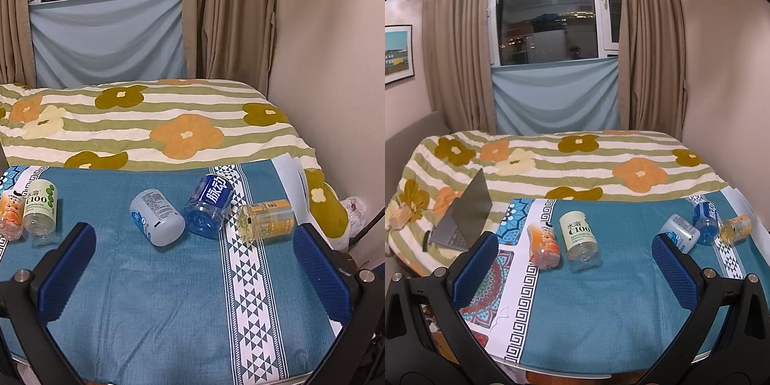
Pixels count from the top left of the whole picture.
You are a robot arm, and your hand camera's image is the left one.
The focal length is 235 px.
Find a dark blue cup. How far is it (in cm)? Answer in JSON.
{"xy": [207, 209], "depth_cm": 34.4}
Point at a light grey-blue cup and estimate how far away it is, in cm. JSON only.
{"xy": [156, 216], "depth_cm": 32.9}
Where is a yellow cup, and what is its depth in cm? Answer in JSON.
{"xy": [266, 221], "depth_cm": 33.3}
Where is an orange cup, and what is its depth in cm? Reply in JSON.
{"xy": [10, 212], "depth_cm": 31.5}
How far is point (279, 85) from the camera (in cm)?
131.4
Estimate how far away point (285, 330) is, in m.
0.241
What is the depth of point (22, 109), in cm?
106.9
